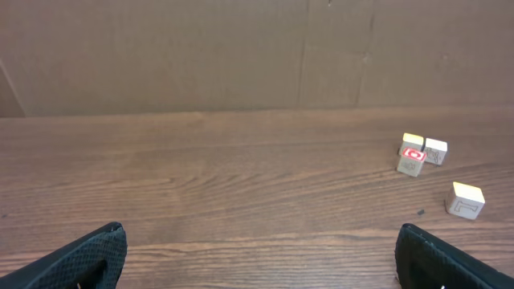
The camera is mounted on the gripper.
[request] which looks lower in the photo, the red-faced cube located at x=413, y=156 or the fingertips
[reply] the fingertips
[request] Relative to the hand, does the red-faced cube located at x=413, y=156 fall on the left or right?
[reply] right
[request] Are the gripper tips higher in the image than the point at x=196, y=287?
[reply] yes
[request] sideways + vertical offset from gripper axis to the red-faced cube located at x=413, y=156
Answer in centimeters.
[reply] 23.5 centimeters to the right, then 11.7 centimeters down
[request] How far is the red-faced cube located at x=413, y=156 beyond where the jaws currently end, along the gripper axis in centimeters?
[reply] 27.5 centimeters
